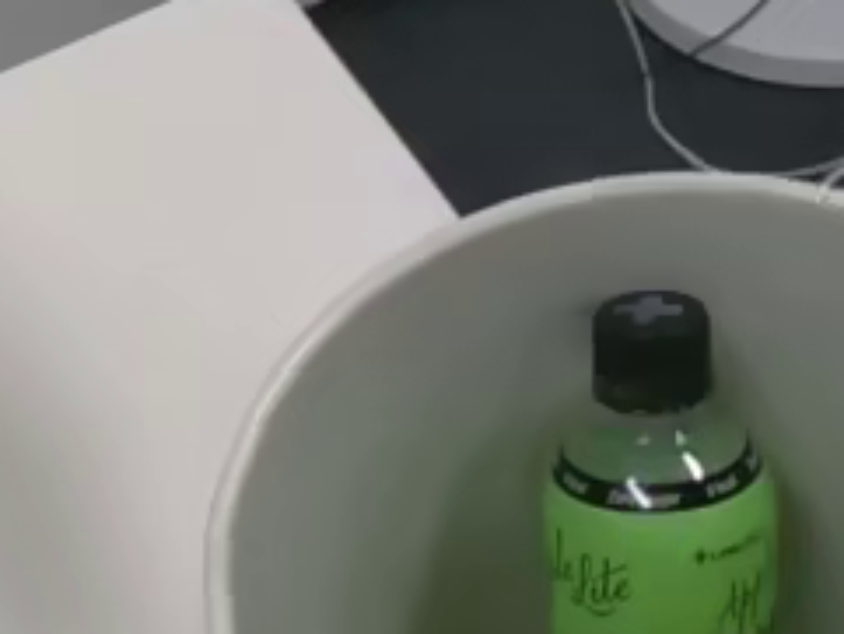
width of the black cap at pixel (646, 345) in scene (m): 0.029
distance from the bottle at pixel (660, 534) to the black cap at pixel (646, 345) (m): 0.049
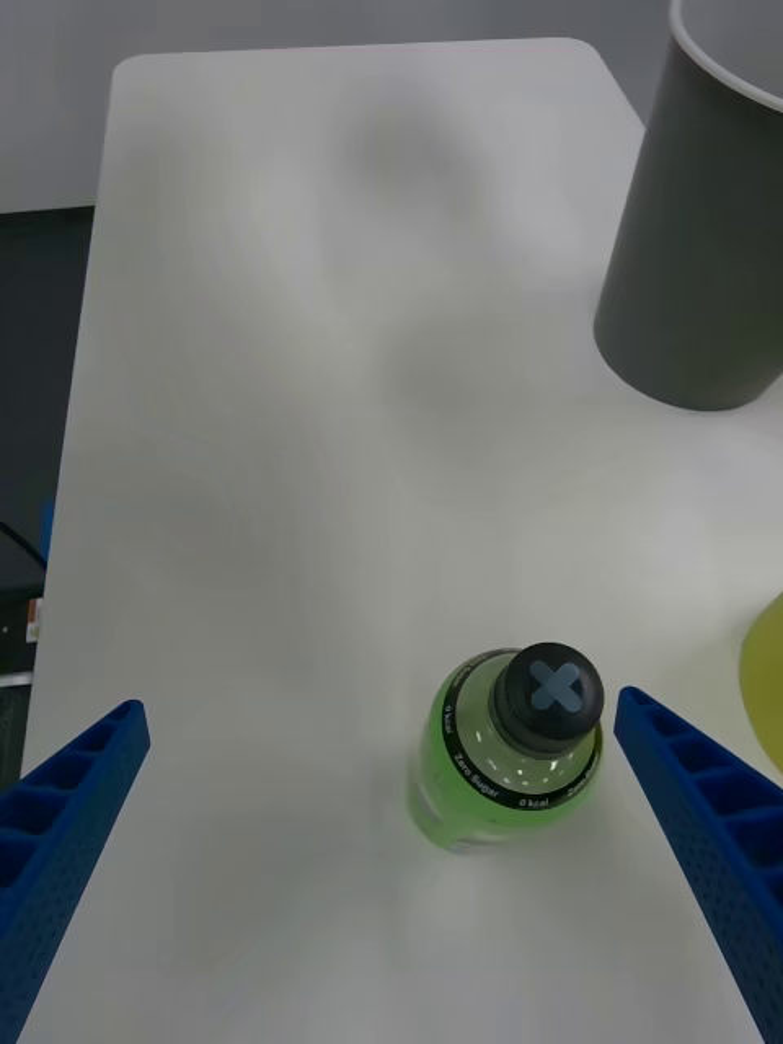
distance from the bottle at pixel (498, 744) to the black cap at pixel (547, 697) (m): 0.032
